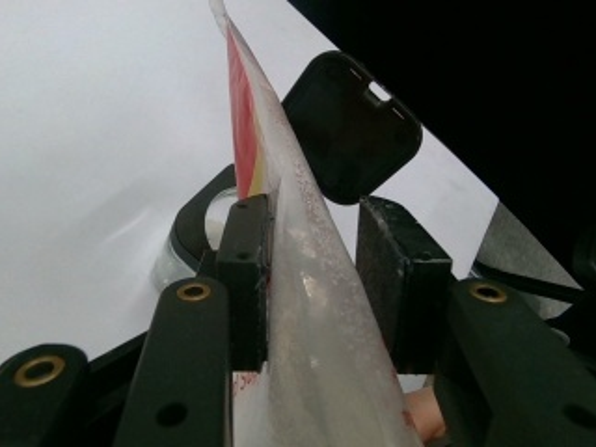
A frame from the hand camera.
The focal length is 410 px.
[request] From this vantage point, how far off is the point at (338,343)? Report lengths in inches. A rough figure will do. Just the number.
[reply] 3
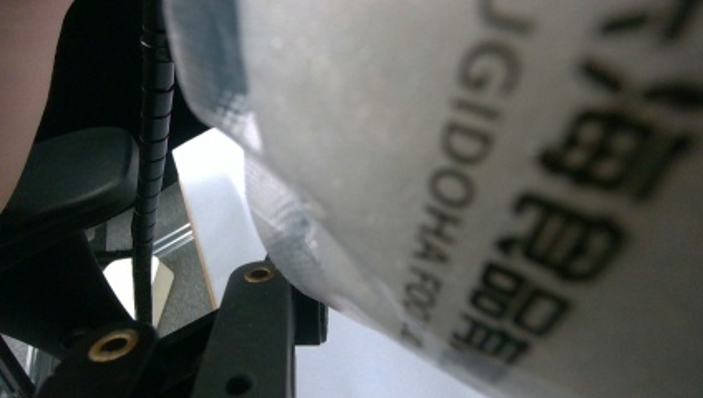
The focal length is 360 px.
[request] From this vantage point, how far off is the point at (25,234)? Report lengths in inches. A rough figure will do. Just the number.
[reply] 8
